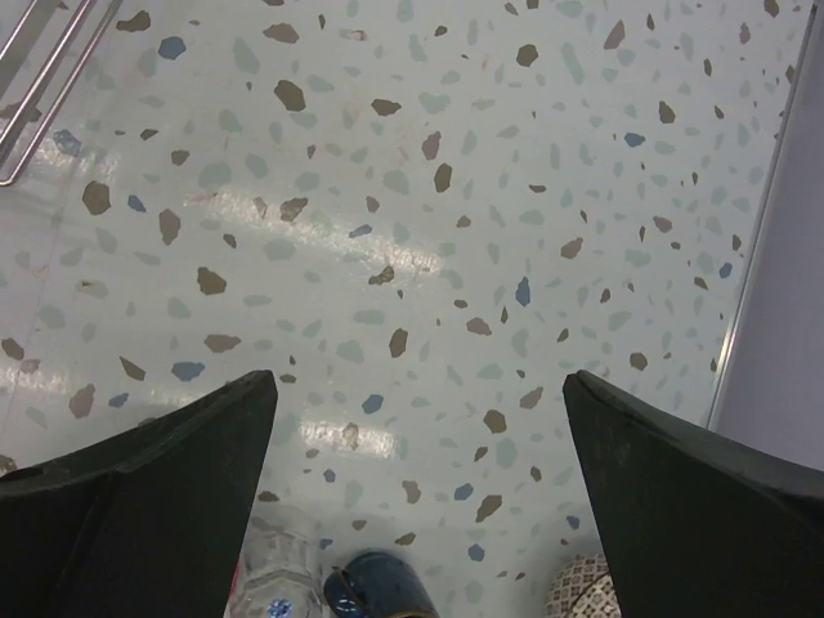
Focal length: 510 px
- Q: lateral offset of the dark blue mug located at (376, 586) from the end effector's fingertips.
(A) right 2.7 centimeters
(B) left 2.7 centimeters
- B
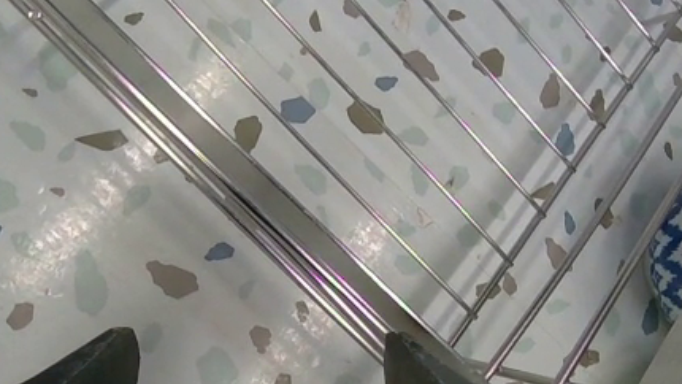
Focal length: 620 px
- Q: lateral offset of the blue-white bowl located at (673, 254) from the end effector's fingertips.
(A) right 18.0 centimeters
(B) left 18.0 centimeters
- A
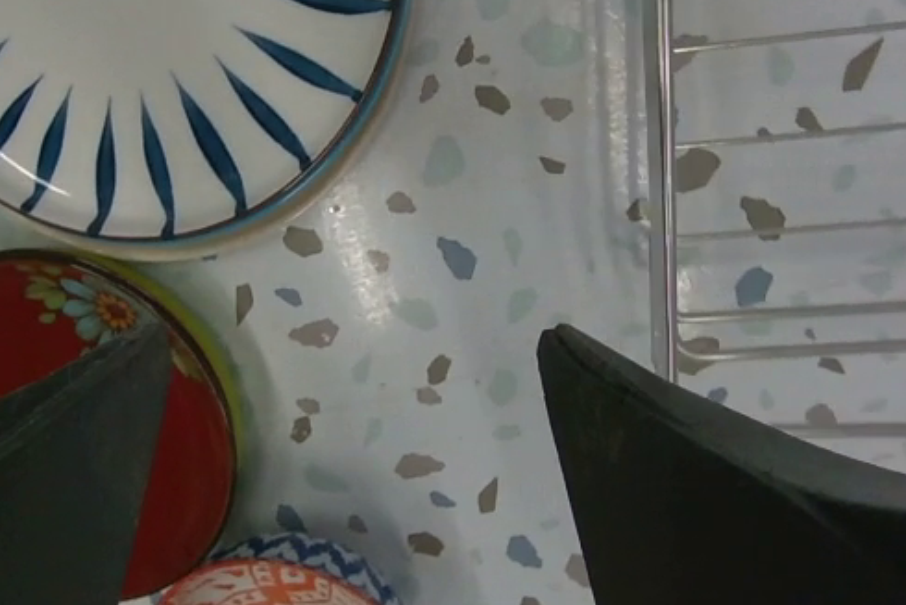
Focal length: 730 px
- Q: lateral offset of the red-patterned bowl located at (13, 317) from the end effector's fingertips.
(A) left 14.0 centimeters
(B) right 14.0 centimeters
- A
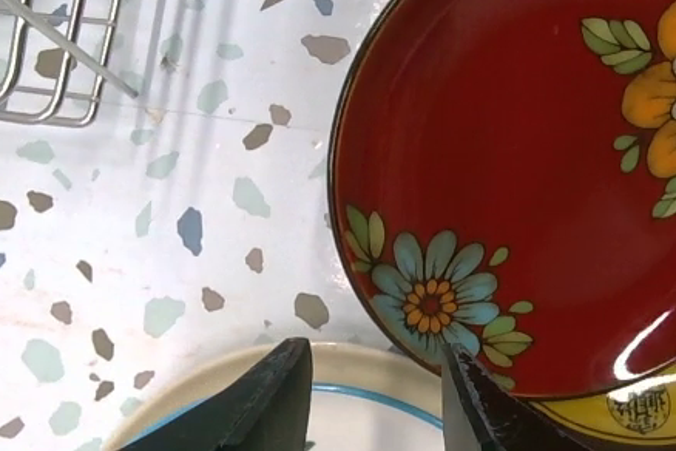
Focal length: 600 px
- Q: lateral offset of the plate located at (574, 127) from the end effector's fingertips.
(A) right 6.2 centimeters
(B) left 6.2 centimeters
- A
